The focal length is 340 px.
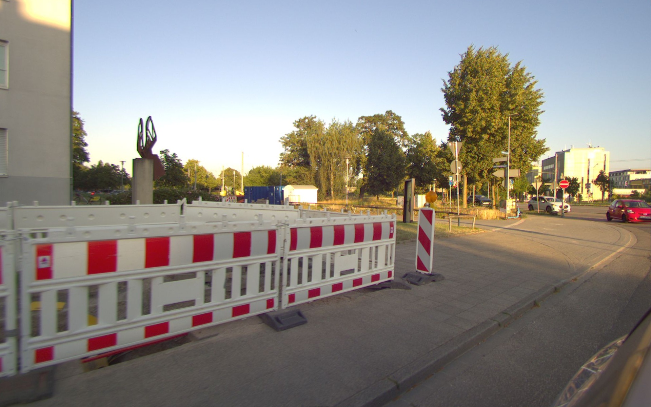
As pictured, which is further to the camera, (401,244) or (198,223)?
(401,244)

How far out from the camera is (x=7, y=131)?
35.4 feet

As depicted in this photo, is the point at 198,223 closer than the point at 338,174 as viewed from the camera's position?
Yes

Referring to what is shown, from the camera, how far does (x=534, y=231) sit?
13.5 m

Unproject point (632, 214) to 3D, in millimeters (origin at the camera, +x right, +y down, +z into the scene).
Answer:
(19104, 855, 20626)

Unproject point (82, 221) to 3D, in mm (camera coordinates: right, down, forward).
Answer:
(-3549, 319, 5005)

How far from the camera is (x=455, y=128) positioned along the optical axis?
88.3ft

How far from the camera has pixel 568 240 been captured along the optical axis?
10911mm

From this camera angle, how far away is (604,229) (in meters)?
15.0

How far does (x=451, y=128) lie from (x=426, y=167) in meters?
26.7

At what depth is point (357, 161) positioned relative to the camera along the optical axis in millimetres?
45849

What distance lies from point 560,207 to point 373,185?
19718 millimetres

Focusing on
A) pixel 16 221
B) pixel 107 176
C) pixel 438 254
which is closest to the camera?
pixel 16 221

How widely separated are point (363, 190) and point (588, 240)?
33.0m

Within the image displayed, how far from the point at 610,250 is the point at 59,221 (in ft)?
41.1

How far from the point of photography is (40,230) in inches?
187

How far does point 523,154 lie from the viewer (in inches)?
1436

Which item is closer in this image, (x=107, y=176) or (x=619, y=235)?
(x=619, y=235)

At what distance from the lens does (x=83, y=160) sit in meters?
61.6

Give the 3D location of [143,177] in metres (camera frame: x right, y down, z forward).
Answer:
(-8.00, -0.94, 15.20)

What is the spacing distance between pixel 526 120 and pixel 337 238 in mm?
25600

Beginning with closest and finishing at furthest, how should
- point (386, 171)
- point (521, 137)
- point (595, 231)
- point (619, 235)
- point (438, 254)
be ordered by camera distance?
point (438, 254)
point (619, 235)
point (595, 231)
point (521, 137)
point (386, 171)

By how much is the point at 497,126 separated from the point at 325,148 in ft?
70.6
